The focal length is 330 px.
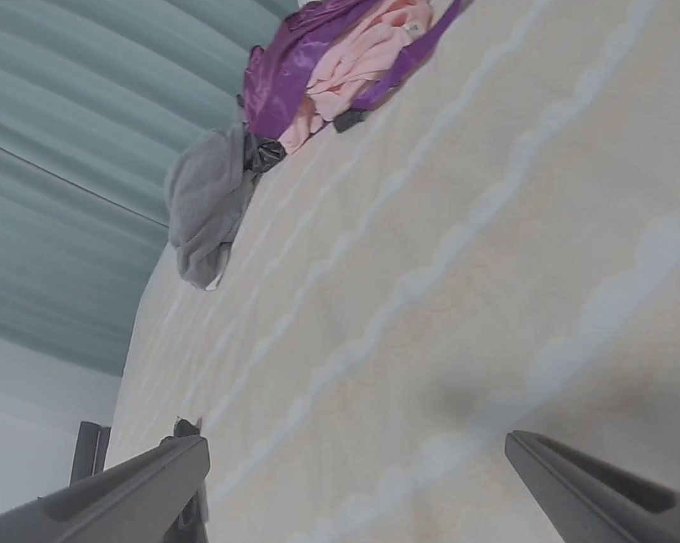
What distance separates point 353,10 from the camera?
276mm

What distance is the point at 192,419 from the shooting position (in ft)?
1.131

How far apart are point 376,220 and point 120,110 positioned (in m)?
1.622

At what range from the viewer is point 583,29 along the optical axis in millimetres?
128

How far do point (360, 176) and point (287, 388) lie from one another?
0.166 m

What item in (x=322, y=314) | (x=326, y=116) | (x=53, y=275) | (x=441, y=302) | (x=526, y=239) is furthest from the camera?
(x=53, y=275)

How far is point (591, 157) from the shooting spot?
110 mm

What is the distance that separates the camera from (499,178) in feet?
0.477

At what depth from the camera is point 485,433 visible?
10.6 cm

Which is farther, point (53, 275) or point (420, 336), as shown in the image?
point (53, 275)

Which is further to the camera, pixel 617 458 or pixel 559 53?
pixel 559 53

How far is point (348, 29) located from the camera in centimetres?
28.0

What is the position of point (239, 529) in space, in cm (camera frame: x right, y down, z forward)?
(-7.6, 19.1, 19.8)

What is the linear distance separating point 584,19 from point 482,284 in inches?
6.59

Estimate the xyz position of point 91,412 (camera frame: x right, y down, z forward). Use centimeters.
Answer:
(-192.0, 106.7, 203.7)

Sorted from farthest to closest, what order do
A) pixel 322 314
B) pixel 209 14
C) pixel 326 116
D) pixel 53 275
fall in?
pixel 53 275 > pixel 209 14 > pixel 326 116 > pixel 322 314

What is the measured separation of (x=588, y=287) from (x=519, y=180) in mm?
61

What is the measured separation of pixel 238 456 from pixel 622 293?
271 millimetres

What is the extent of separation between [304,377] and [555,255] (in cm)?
16.2

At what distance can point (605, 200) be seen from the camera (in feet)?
0.331

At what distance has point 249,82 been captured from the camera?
381 mm

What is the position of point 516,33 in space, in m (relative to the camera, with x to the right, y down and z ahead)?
(0.113, -0.154, 0.167)

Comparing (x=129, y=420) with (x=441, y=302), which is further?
(x=129, y=420)
